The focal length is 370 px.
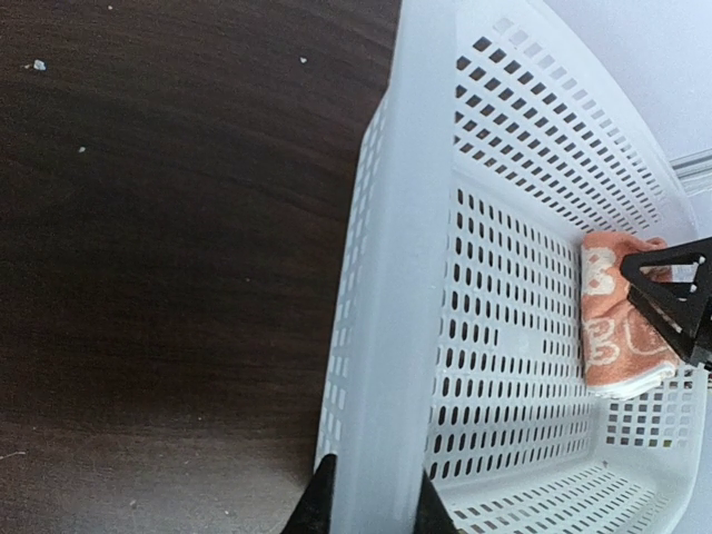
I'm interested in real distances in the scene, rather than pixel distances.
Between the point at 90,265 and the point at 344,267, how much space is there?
4.33 inches

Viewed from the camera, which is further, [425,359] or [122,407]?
[122,407]

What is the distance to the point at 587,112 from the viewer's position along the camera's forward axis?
6.61 inches

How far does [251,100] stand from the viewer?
6.37 inches

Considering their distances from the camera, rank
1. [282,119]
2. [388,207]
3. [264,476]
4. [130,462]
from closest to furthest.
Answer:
[388,207] → [130,462] → [264,476] → [282,119]

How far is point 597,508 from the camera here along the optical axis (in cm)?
18.4

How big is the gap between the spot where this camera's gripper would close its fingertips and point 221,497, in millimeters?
82

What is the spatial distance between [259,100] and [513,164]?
148 millimetres

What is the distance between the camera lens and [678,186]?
0.22 meters

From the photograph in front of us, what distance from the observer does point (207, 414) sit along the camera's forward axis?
0.442ft

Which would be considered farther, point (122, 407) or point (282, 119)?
point (282, 119)

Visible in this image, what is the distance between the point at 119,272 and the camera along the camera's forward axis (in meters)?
0.12

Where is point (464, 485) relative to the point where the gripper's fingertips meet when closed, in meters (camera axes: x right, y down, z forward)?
(0.057, 0.068, 0.097)

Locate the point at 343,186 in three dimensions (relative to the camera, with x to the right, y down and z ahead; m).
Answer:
(-0.011, -0.046, 0.182)

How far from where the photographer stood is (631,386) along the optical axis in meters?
0.22

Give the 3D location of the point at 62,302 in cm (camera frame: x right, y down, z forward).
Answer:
(-11.5, 0.9, 11.1)

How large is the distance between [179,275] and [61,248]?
0.168 ft

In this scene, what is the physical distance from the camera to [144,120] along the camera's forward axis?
0.13 m

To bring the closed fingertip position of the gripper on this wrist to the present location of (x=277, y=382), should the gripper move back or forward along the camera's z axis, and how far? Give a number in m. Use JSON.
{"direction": "forward", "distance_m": 0.059}

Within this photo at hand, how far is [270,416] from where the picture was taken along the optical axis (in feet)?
0.49

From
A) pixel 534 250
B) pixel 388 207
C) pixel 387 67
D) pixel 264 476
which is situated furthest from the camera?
pixel 534 250

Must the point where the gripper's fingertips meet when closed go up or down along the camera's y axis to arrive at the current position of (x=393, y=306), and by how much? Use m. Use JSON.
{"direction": "up", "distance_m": 0.048}

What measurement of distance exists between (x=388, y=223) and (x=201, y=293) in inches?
4.17

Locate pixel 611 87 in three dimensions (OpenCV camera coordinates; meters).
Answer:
(0.131, -0.101, 0.152)

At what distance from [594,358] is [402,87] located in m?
0.26

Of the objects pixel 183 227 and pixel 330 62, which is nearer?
pixel 183 227

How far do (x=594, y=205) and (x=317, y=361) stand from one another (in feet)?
0.74
